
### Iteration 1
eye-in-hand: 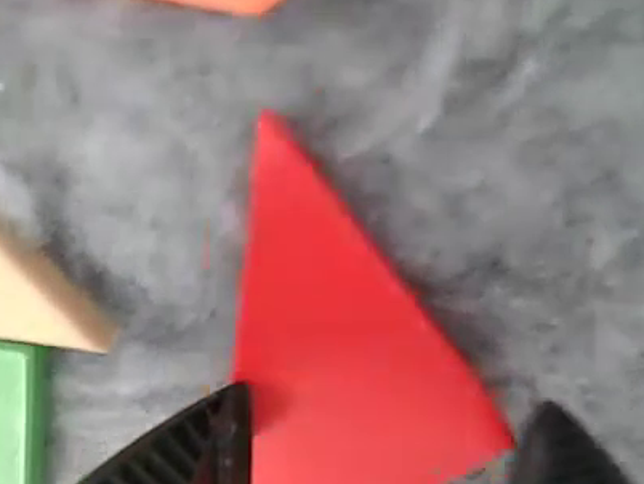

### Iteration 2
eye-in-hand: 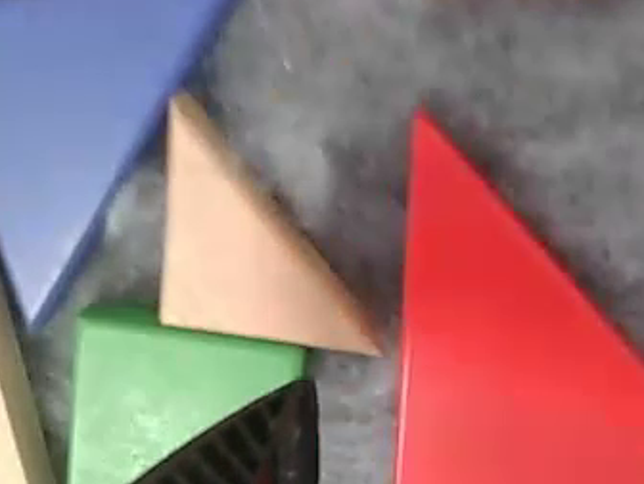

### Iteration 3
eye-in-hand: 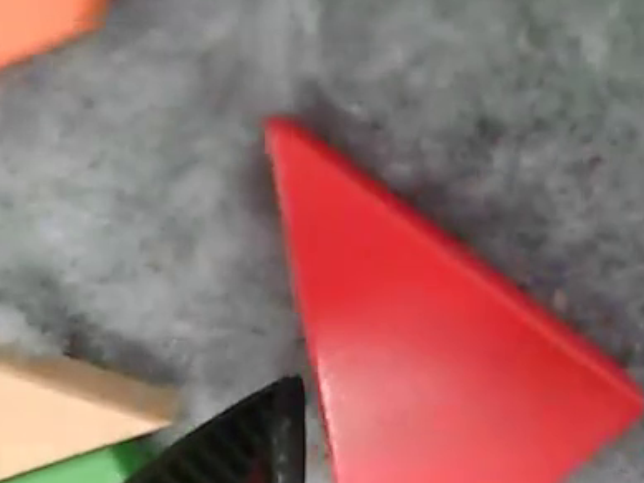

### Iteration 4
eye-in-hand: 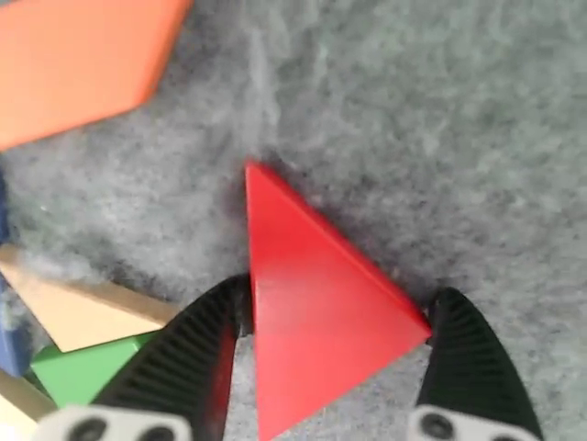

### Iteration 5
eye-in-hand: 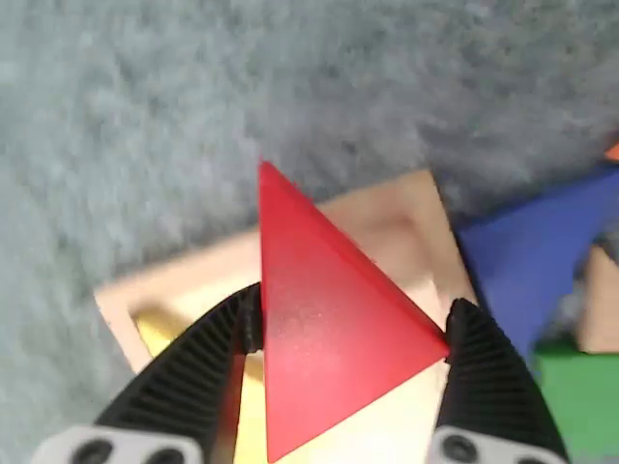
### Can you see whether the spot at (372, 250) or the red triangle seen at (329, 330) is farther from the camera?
the spot at (372, 250)

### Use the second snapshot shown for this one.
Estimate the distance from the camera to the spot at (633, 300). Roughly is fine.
roughly 132 mm

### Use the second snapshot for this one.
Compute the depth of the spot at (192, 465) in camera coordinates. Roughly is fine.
roughly 106 mm

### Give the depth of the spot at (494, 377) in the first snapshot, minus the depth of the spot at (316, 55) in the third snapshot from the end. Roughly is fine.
26 mm

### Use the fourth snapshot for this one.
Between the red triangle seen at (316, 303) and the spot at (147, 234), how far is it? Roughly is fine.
roughly 49 mm

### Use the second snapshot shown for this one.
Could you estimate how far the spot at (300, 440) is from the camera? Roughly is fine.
roughly 115 mm

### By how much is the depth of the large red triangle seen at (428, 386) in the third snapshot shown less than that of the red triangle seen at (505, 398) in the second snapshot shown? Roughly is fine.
25 mm

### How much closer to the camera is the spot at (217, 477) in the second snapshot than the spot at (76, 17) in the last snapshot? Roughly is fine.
36 mm

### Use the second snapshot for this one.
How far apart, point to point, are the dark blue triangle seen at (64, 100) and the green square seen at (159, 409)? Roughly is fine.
roughly 49 mm

